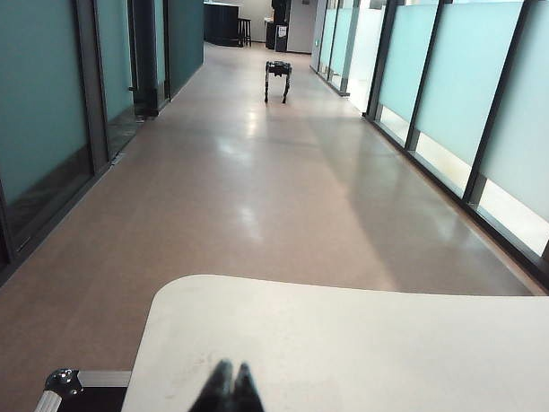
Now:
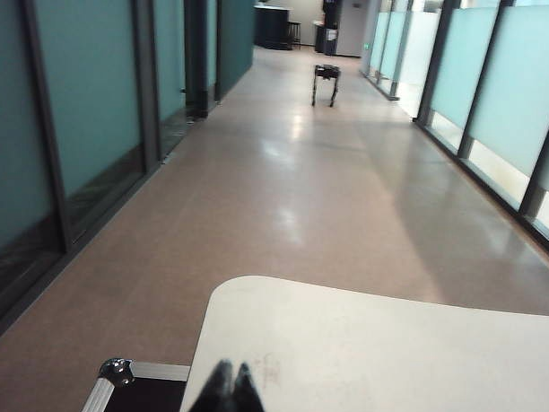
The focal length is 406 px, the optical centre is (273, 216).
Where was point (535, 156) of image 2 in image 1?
[475, 147]
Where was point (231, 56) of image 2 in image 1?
[181, 53]
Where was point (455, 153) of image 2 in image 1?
[403, 145]
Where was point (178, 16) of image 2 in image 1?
[122, 12]
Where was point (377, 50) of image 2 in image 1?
[326, 47]
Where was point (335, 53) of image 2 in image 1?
[286, 49]
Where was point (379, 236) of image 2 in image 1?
[334, 229]
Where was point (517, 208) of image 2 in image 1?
[461, 196]
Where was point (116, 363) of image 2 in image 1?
[63, 374]
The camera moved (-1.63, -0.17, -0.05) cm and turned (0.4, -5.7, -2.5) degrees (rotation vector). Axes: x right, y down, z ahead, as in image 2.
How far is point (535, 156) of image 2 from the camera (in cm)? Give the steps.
Match in image 1: (475, 147)
Lens distortion: small
Corrected for the turn = (475, 147) rotated by (-0.4, 5.7, 2.5) degrees = (531, 156)
Disparity in x = 531 − 535 = -4 px, too small to triangulate
Estimated depth ≈ 234.6 cm
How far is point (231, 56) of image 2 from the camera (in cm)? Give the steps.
Match in image 1: (181, 53)
Lens distortion: small
Corrected for the turn = (181, 53) rotated by (-0.4, 5.7, 2.5) degrees = (230, 56)
Disparity in x = 230 − 231 = -1 px, too small to triangulate
Estimated depth ≈ 488.8 cm
